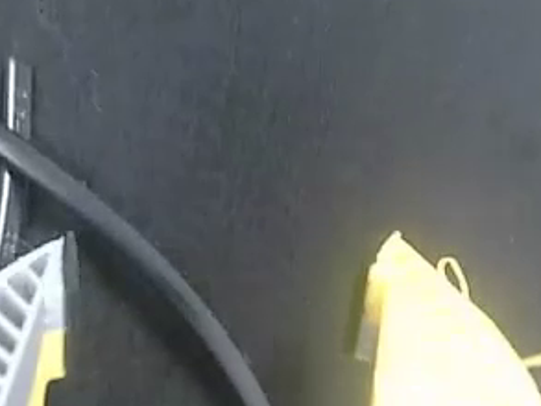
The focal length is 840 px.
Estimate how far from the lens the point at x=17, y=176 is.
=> About 12.9 cm
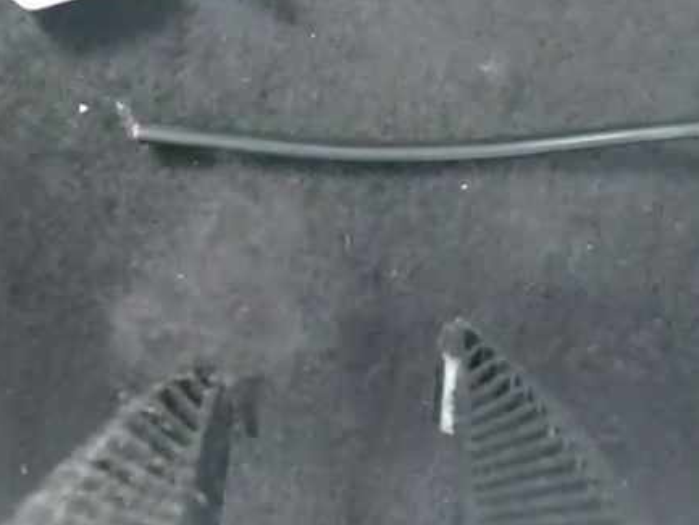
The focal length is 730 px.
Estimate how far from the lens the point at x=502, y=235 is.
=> About 15.6 cm
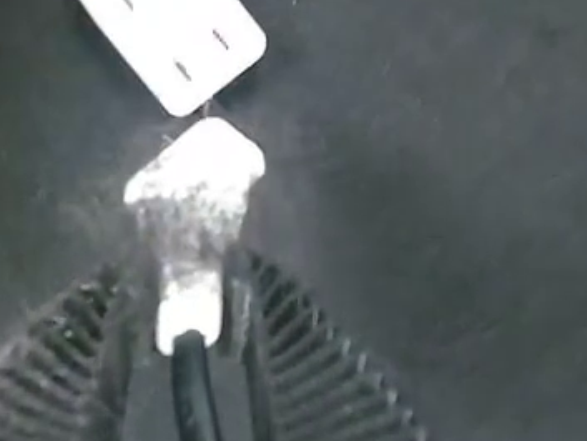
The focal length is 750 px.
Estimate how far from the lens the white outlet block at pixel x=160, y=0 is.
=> About 18.2 cm
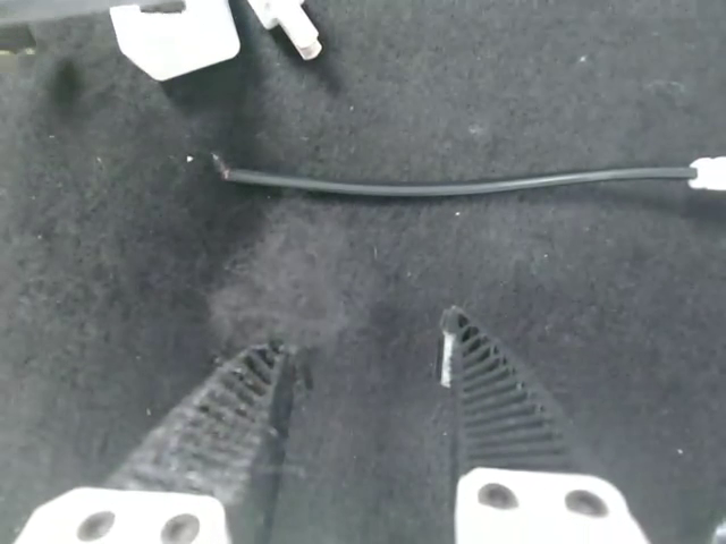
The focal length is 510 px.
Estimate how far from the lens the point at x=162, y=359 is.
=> About 16.2 cm
